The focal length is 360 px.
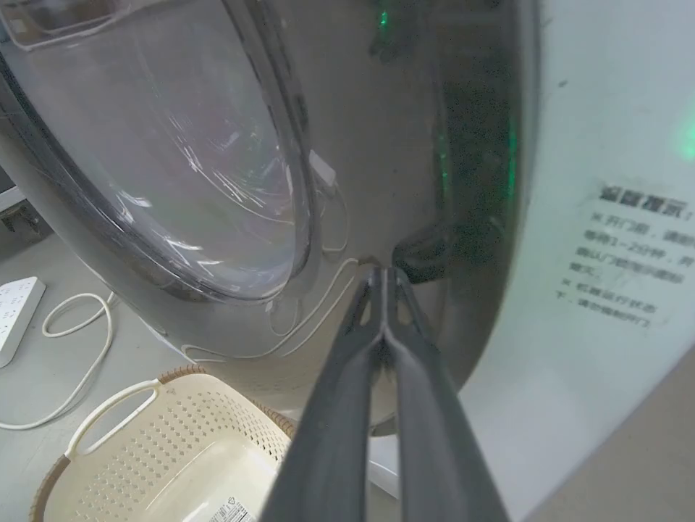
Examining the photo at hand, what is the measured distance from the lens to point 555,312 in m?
0.118

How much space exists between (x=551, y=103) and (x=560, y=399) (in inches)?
4.85

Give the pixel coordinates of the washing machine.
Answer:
[624, 182]

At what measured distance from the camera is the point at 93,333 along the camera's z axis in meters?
0.751

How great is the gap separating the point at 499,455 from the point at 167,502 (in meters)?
0.488

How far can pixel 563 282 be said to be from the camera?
10.9cm

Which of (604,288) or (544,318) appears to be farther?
(544,318)

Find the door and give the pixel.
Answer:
(153, 167)

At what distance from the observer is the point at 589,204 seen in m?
0.090

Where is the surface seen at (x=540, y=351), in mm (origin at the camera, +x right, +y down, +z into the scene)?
(76, 36, 134)

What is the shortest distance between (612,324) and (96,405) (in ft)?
2.491

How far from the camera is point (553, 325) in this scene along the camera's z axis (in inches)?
4.83

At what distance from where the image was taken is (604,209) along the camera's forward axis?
3.50 inches

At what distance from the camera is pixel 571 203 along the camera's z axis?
0.305 feet

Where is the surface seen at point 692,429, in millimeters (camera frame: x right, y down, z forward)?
(500, 246, 456)

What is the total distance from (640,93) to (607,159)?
1.6 cm

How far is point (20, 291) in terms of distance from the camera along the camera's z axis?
840 mm

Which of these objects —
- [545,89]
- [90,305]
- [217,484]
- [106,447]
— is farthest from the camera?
[90,305]

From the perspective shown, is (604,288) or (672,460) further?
(672,460)
